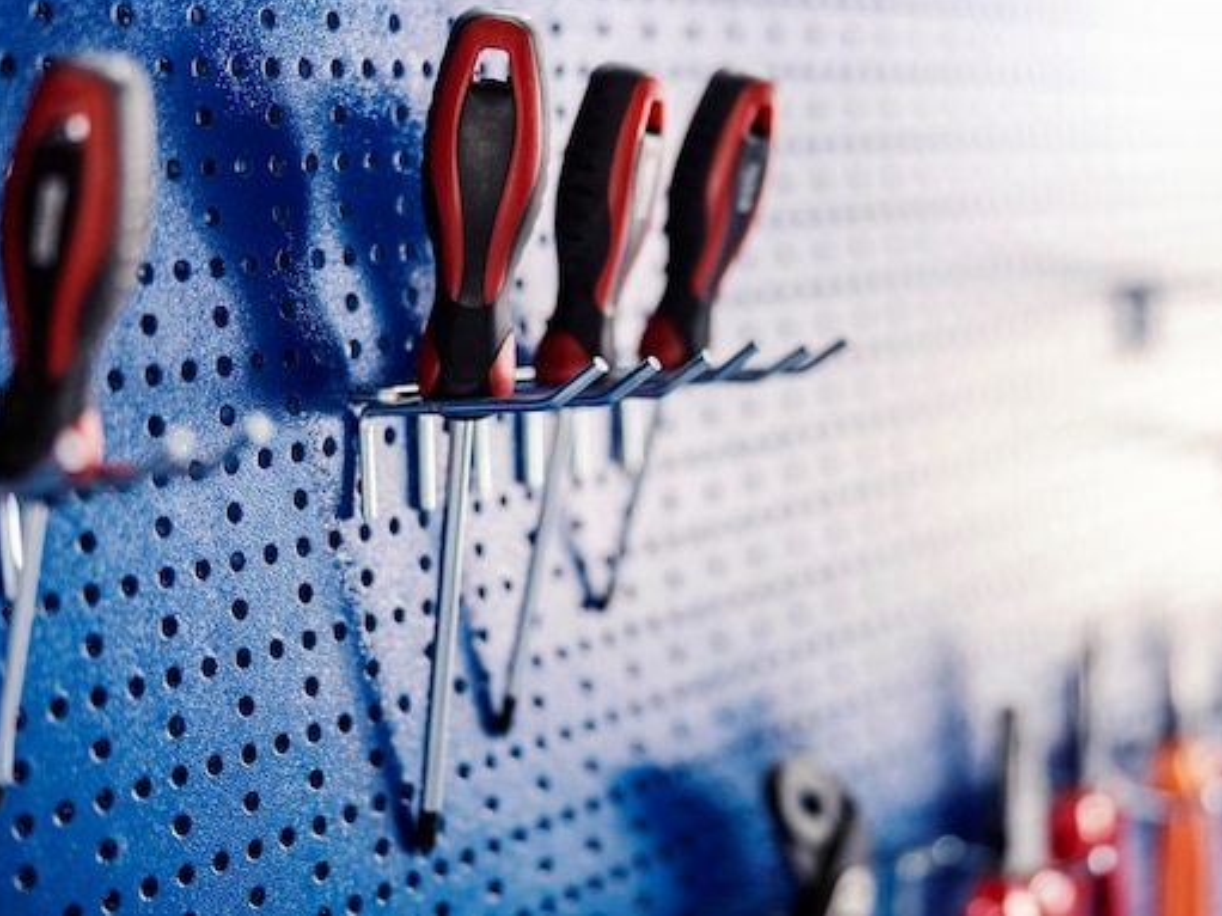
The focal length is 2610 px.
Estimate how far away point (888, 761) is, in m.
0.949
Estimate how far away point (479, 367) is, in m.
0.673
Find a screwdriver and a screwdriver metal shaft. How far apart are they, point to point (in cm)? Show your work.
Screwdriver: at (474, 283), depth ~ 67.1 cm
Screwdriver metal shaft: at (445, 623), depth ~ 72.3 cm
Difference across the image ~ 9.2 cm
Depth difference = 72.3 - 67.1 = 5.2 cm
Straight-line distance = sqrt(difference across the image**2 + depth difference**2) = sqrt(9.2**2 + 5.2**2) = 10.6 cm
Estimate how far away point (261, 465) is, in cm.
71.6
